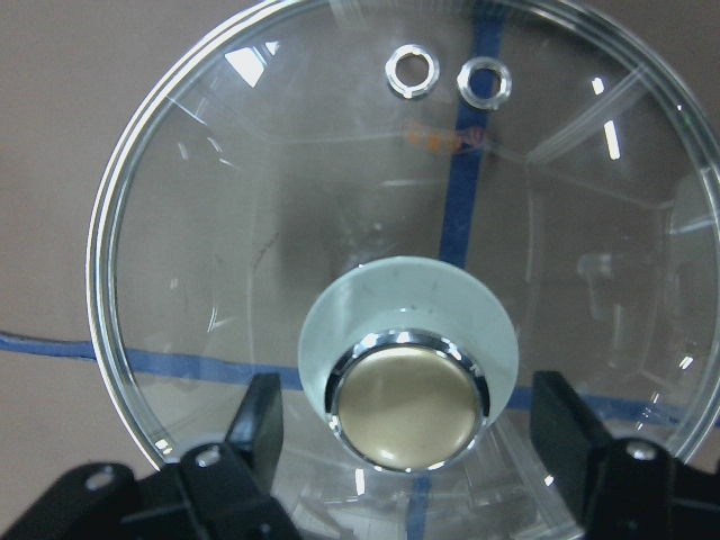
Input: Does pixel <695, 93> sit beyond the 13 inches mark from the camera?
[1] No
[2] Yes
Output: [1]
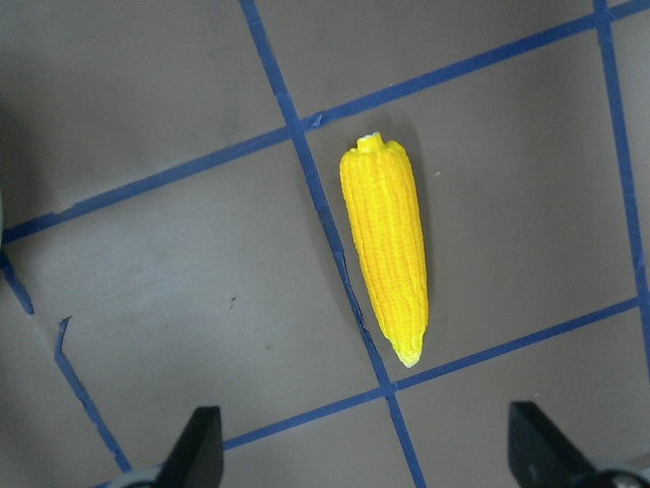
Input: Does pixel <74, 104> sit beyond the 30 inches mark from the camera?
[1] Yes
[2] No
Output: [2]
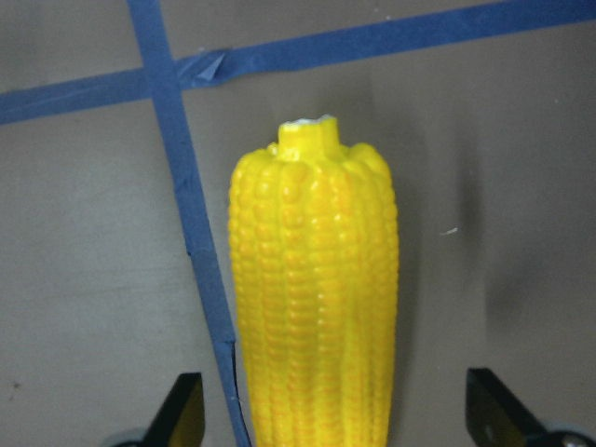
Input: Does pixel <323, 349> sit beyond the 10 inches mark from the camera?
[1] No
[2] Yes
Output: [1]
